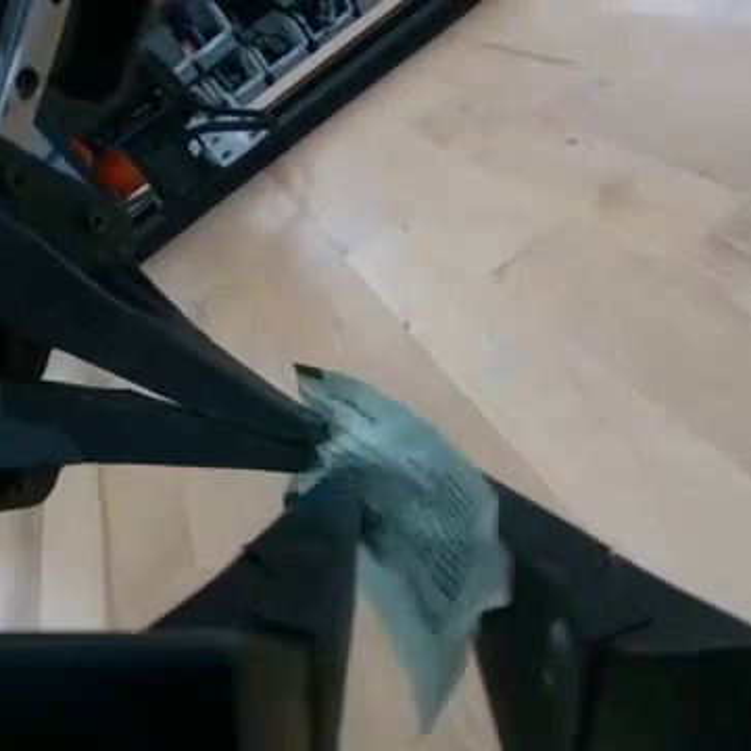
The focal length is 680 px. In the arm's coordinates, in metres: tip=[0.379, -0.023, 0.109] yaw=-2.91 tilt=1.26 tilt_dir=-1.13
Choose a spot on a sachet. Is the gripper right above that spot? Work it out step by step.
Sachet: pixel (412, 512)
Spot straight below the gripper: (400, 492)
Offset right in the picture ≈ 0.005 m
Offset up in the picture ≈ -0.009 m
Picture right, in the arm's axes = (cos(yaw), sin(yaw)) = (cos(-2.91), sin(-2.91)) = (-0.973, -0.230)
Picture up, in the arm's axes = (-sin(yaw), cos(yaw)) = (0.230, -0.973)
Move = offset right × picture right + offset up × picture up = 0.005 × (-0.973, -0.230) + (-0.009) × (0.230, -0.973) = (-0.007, 0.008) m
Goal = tip + move = (0.379, -0.023) + (-0.007, 0.008) = (0.372, -0.015) m
Distance to move = √((-0.007)² + 0.008²) = 0.011 m
Lined up (within 0.02 m)? 0.011 < 0.02, so yes
